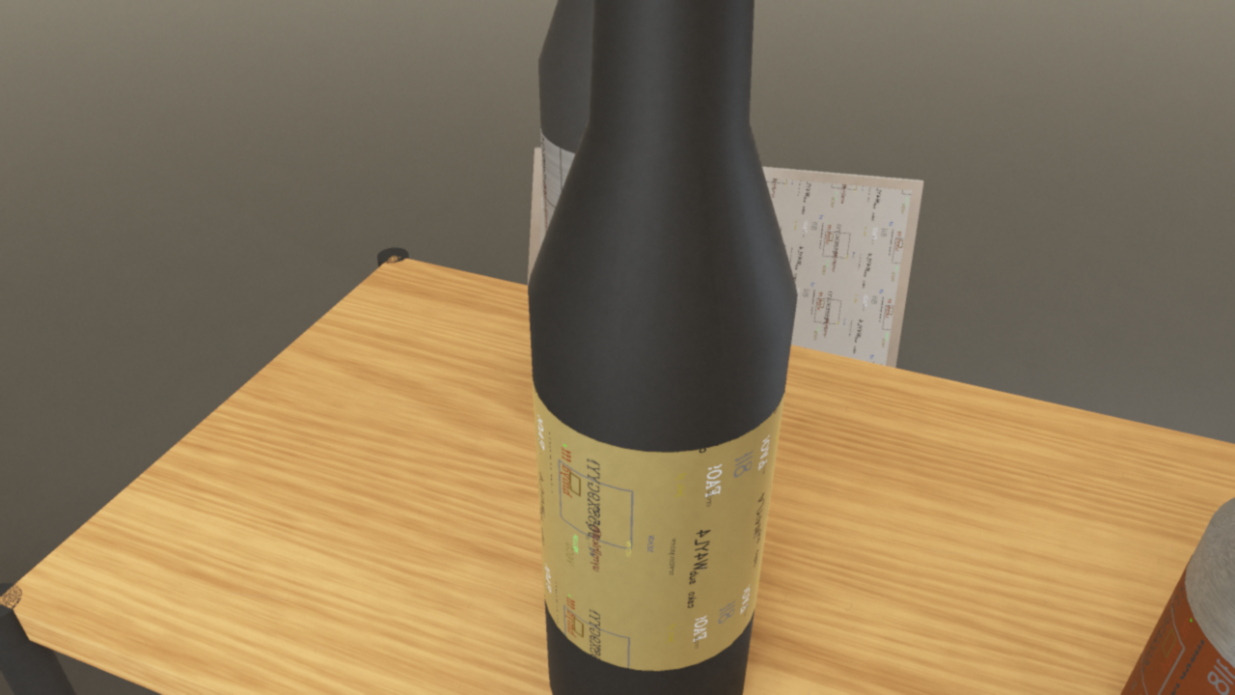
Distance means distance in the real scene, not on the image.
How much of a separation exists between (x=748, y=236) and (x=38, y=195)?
4.314ft

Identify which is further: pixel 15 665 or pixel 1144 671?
pixel 15 665

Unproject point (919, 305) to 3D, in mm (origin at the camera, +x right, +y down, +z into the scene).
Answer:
(326, -45, 1055)

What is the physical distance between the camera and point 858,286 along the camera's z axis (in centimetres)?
86.5

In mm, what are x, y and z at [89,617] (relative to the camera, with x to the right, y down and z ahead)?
(-169, 86, 312)

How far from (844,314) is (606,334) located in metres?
0.709

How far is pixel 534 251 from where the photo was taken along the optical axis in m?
0.907

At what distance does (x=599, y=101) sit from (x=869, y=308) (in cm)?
71.9

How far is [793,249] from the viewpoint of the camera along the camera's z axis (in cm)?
86.7

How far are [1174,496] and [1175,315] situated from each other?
0.792m

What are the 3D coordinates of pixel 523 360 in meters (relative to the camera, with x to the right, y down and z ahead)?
(-0.041, 0.006, 0.426)

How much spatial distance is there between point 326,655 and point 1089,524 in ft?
0.870

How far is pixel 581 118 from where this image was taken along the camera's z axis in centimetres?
31.9

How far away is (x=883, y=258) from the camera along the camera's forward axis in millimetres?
855

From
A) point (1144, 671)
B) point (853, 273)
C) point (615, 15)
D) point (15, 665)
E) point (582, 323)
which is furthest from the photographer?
point (853, 273)

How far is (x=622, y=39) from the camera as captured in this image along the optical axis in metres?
0.174

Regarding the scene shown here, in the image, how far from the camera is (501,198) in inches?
49.23

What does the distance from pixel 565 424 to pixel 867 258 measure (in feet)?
2.266

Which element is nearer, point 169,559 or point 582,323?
point 582,323

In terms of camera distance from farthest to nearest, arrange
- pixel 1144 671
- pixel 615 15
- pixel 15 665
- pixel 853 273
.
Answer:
pixel 853 273
pixel 15 665
pixel 1144 671
pixel 615 15

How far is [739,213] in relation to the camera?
190 mm

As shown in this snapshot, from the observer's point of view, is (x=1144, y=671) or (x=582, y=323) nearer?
(x=582, y=323)

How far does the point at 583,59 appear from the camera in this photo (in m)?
0.311
